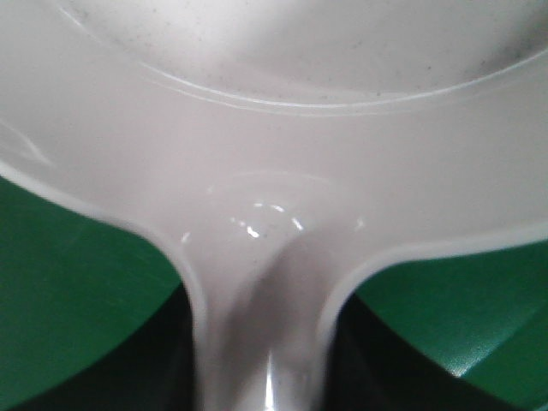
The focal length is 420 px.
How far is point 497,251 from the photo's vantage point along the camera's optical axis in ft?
0.538

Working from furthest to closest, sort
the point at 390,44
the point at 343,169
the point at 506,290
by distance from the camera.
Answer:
the point at 506,290
the point at 390,44
the point at 343,169

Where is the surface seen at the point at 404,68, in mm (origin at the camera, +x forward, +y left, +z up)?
(139, -46, 39)

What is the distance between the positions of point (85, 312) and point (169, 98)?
0.146 meters

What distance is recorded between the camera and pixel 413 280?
0.589 ft

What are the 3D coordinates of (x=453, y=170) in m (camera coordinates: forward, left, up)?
(0.105, -0.047, 0.004)

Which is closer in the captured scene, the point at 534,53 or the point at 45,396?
the point at 45,396

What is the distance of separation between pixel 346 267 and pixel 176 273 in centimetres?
10.0

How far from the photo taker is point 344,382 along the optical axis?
2.91 inches

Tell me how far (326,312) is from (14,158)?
7.9 centimetres

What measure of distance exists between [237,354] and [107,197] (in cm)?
4.7

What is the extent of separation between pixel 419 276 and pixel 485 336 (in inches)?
1.77

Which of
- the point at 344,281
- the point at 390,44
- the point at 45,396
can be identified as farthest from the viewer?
the point at 390,44

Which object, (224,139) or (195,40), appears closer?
(224,139)

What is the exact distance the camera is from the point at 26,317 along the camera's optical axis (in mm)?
232

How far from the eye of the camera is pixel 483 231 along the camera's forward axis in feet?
0.385

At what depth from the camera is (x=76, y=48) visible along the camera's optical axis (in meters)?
0.120

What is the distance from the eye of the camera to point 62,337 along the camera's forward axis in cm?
23.5

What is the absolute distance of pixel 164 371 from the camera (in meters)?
0.067

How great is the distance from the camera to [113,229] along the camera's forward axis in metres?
0.179

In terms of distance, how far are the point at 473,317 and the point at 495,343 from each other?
0.019m

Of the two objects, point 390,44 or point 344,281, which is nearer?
point 344,281

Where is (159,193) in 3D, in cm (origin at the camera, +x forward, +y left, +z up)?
(10.8, 2.6, -0.2)
